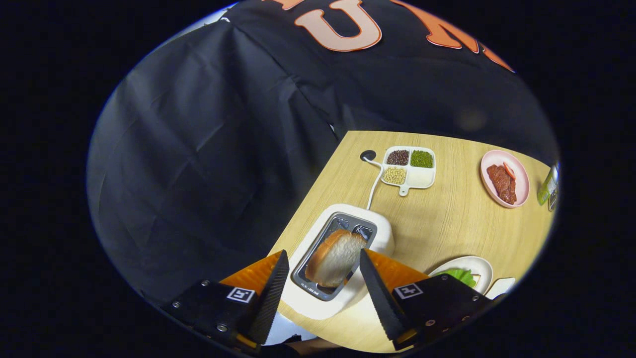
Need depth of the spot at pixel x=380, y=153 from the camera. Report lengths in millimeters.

Depth: 515 millimeters.

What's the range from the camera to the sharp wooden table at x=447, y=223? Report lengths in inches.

Somewhere near 11.2 inches.

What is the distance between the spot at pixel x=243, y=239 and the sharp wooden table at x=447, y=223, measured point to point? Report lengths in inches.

That's roughly 35.8 inches.

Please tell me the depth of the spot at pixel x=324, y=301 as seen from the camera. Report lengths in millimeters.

Around 163 millimeters.

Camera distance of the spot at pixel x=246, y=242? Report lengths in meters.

I'd estimate 0.794 meters.

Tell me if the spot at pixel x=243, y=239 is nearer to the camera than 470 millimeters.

no

